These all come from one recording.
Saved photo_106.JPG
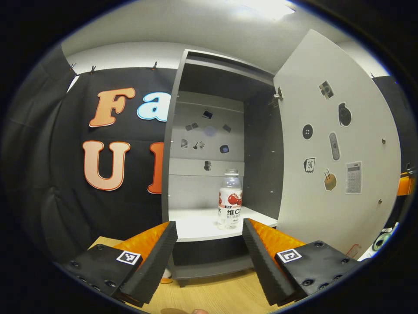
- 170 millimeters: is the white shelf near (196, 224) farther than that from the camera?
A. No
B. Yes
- B. Yes
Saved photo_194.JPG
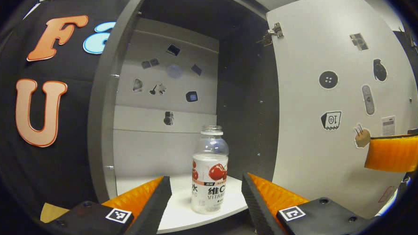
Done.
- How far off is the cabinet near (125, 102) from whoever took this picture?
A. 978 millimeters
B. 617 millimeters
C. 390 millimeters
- C. 390 millimeters
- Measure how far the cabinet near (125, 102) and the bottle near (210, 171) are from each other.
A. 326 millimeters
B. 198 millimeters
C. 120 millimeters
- A. 326 millimeters
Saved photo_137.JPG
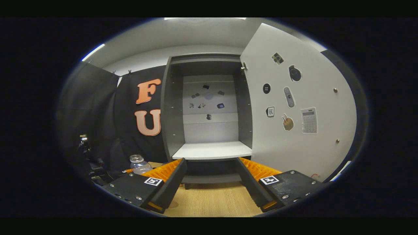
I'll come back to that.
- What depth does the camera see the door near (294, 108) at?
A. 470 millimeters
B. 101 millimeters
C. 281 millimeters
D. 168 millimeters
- D. 168 millimeters
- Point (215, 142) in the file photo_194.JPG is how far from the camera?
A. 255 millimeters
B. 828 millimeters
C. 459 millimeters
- A. 255 millimeters
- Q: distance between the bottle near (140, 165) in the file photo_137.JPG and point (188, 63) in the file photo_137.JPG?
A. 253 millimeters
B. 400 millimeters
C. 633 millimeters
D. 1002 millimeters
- C. 633 millimeters
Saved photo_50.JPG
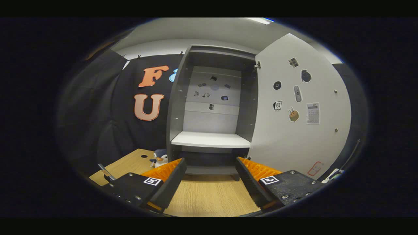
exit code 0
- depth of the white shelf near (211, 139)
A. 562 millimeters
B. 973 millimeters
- A. 562 millimeters
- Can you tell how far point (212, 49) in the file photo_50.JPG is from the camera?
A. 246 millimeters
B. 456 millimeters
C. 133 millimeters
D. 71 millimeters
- B. 456 millimeters
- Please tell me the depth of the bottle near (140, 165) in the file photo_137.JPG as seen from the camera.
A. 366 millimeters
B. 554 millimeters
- A. 366 millimeters
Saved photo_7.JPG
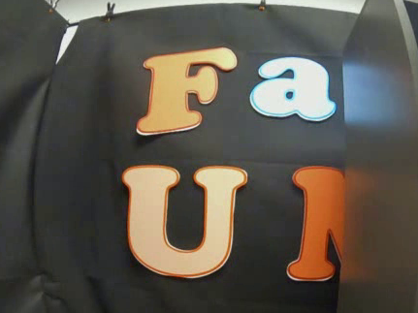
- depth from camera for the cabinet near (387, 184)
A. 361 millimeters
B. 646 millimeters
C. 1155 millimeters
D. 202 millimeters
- A. 361 millimeters
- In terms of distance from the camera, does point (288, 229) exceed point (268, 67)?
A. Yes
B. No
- B. No
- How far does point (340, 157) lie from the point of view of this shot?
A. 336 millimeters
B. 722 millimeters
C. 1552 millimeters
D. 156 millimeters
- B. 722 millimeters
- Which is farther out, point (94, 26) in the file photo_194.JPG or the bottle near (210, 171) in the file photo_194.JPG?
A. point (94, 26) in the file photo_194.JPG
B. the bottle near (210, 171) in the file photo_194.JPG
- A. point (94, 26) in the file photo_194.JPG
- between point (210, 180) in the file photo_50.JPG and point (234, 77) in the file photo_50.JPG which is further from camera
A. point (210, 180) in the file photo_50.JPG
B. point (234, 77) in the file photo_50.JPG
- B. point (234, 77) in the file photo_50.JPG
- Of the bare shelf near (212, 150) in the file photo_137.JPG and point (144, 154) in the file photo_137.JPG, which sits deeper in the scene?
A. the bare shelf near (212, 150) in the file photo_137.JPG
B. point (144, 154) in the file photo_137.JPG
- B. point (144, 154) in the file photo_137.JPG
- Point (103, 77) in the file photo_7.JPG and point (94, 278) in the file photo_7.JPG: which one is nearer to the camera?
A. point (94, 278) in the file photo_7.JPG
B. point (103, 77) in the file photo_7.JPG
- A. point (94, 278) in the file photo_7.JPG
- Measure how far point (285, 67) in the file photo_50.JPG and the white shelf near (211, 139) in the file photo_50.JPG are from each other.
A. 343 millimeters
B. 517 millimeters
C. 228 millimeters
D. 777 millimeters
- B. 517 millimeters
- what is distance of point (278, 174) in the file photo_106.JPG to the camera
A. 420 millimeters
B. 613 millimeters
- A. 420 millimeters
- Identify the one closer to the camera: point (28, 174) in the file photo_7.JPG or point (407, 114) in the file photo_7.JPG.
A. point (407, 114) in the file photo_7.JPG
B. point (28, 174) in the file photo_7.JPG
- A. point (407, 114) in the file photo_7.JPG
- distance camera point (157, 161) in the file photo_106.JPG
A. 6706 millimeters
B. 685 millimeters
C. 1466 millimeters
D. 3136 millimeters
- B. 685 millimeters
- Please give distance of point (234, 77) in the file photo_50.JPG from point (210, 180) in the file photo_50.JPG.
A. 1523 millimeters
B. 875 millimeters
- B. 875 millimeters
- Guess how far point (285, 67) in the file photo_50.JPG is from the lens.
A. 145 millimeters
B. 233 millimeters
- B. 233 millimeters
